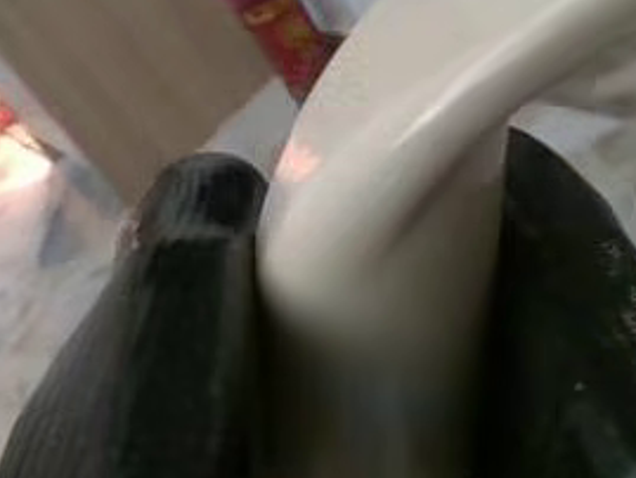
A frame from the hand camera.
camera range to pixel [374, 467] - 3.2 in.
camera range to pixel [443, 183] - 2.5 in.
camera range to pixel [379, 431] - 3.1 in.
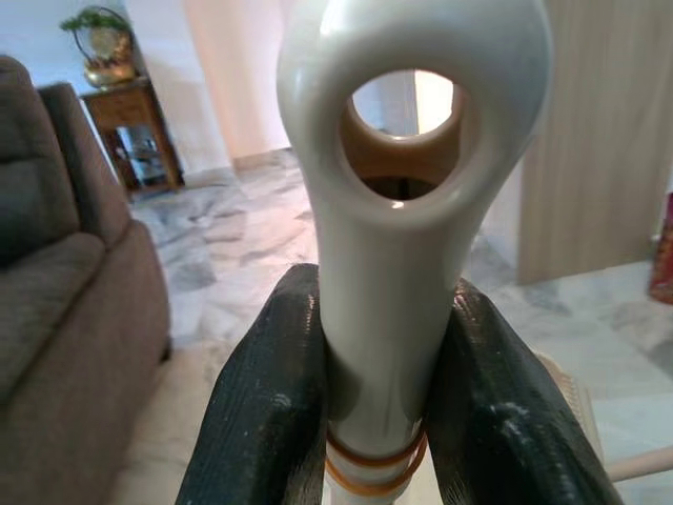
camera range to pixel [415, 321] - 2.4 in.
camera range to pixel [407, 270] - 2.2 in.
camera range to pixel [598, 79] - 41.0 in.
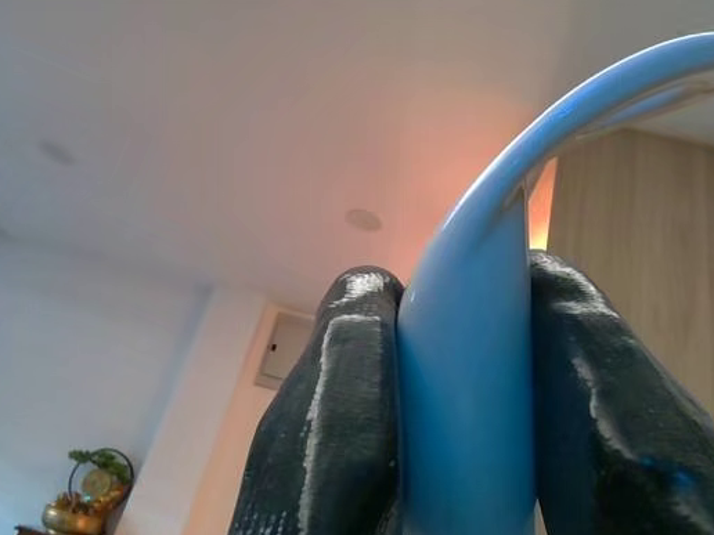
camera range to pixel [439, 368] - 2.9 in.
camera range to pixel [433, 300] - 2.9 in.
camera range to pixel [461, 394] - 2.9 in.
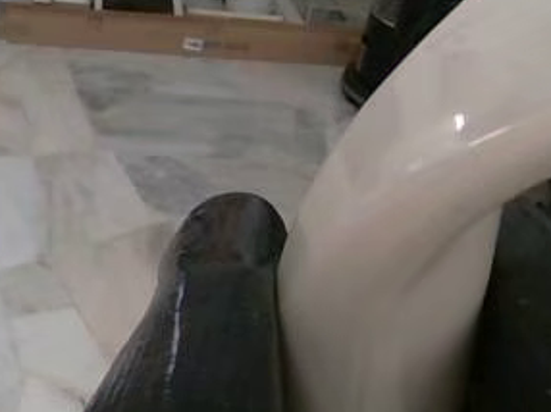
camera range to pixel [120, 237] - 51.2 in.
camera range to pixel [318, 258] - 2.7 in.
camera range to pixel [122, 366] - 2.6 in.
